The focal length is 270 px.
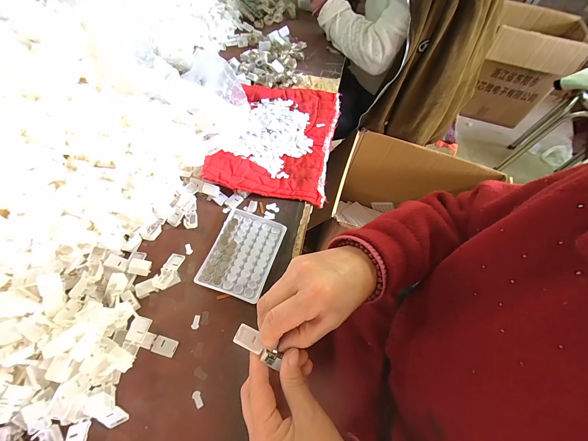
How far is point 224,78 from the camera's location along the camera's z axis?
474 mm

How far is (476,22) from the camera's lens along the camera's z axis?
57.7 cm

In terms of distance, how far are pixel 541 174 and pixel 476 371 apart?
195.1 cm

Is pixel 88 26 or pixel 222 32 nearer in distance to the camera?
pixel 88 26

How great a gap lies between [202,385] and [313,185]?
331 mm

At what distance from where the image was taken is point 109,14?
50.6cm

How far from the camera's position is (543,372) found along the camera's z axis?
0.168m

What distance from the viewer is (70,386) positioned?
11.04 inches

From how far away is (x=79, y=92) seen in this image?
1.233 feet

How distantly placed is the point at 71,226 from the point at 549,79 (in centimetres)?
210.2

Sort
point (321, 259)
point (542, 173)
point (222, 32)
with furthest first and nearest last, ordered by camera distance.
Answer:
point (542, 173) > point (222, 32) > point (321, 259)

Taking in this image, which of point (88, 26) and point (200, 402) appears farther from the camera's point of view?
point (88, 26)

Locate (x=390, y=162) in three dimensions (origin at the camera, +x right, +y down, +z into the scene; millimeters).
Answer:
(329, -199, 911)

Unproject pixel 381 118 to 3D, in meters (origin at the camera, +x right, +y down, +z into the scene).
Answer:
(0.266, -0.310, 0.809)

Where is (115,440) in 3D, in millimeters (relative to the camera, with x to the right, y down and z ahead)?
(-192, 236, 287)

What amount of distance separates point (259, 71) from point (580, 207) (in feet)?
1.974

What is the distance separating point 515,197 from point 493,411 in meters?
0.207

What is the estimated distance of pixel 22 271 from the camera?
311 millimetres

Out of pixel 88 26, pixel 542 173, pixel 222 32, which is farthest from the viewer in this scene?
pixel 542 173

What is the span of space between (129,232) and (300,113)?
386mm

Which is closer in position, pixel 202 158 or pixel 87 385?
pixel 87 385

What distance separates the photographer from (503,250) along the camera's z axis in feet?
0.735

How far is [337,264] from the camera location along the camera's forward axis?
0.239m
